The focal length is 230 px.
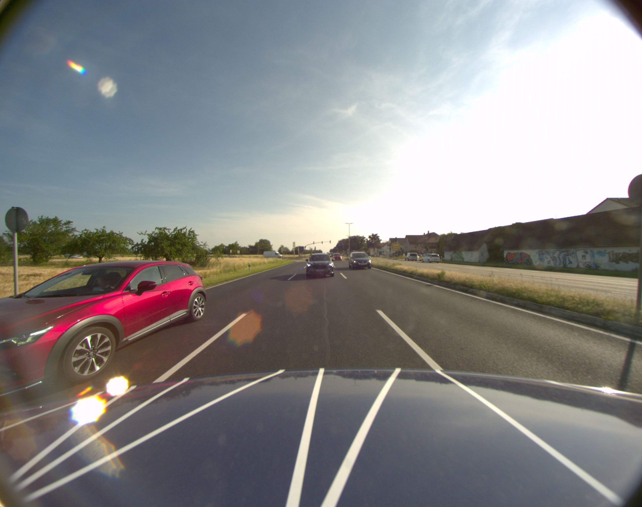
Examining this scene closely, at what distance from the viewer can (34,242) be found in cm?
3142

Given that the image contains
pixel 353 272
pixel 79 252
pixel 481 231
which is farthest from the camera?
pixel 481 231

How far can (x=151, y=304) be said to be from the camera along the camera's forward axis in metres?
4.01

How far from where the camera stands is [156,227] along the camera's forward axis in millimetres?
27750

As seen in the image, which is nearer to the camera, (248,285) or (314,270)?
(248,285)

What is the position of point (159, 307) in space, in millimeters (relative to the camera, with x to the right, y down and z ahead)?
(-3015, 944, 4174)

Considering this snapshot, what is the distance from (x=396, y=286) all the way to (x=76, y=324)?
34.1 feet

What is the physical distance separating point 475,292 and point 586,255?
95.6ft

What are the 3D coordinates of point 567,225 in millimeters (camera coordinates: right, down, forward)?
(31233, -3839, 28718)

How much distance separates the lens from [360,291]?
32.0 ft

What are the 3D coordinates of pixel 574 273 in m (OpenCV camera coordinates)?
(21.84, 1.53, 19.49)

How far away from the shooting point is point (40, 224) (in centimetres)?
3154

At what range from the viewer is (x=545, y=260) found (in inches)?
1165

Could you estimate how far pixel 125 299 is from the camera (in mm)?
3682

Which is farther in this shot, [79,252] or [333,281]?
[79,252]

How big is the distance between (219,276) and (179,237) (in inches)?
598

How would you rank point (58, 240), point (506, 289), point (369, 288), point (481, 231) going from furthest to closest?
point (481, 231) → point (58, 240) → point (369, 288) → point (506, 289)

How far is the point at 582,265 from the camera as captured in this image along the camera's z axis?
995 inches

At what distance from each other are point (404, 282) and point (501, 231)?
39816 millimetres

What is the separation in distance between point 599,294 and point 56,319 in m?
15.0

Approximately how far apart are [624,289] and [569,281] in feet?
8.87

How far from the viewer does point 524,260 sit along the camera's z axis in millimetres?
32579

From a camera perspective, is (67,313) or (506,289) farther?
(506,289)
